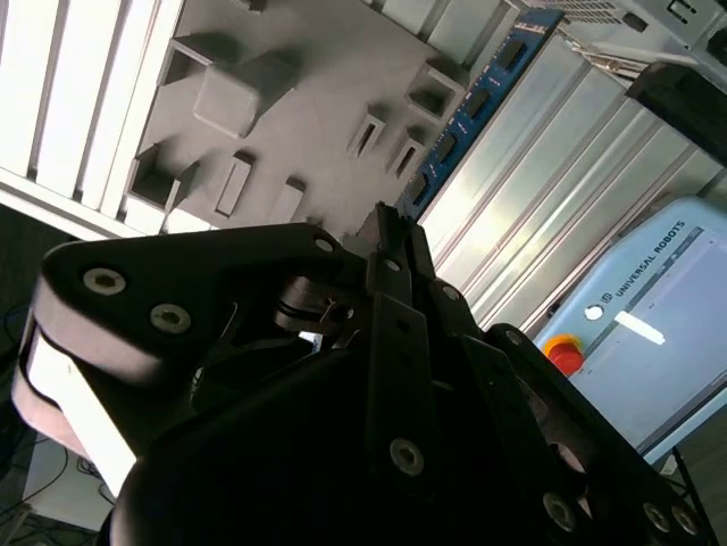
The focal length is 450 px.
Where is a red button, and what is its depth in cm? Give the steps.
Location: (563, 355)
Edge pixels: (555, 345), (578, 369)
Apparent span = sqrt((578 - 555)^2 + (369 - 345)^2) = 33 px
Physical span ≈ 2.9 cm
Depth = focal length * physical span / apparent span = 450 * 2.9 / 33 = 39.5 cm
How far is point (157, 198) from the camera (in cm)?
35.9
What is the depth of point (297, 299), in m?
0.11
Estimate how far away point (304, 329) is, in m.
0.11
